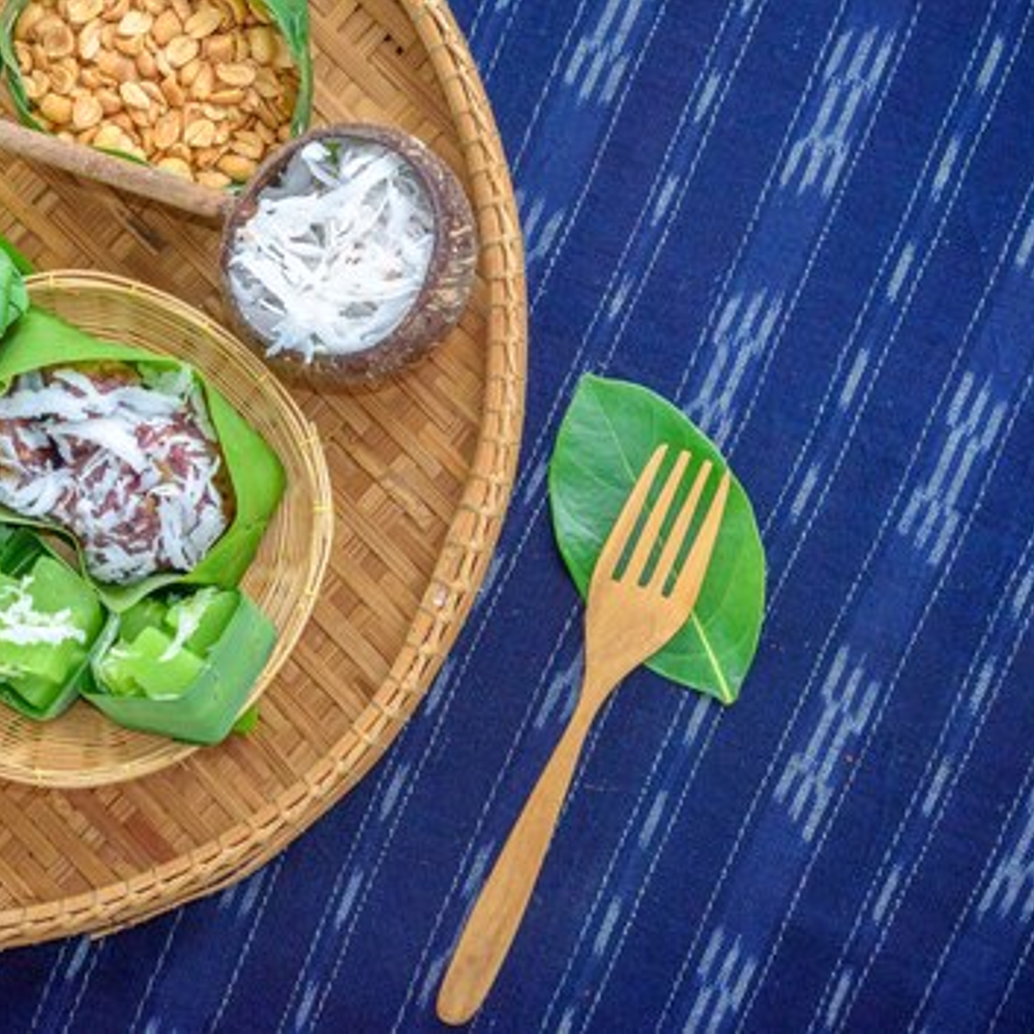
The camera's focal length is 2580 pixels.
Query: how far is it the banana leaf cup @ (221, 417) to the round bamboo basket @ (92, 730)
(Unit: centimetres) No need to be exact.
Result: 10 centimetres
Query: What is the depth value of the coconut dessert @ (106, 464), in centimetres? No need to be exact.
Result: 73 centimetres
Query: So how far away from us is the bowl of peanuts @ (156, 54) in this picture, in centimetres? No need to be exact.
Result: 77 centimetres
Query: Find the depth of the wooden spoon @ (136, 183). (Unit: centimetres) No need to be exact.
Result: 74 centimetres
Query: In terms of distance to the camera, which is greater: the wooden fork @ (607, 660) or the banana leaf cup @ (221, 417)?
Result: the wooden fork
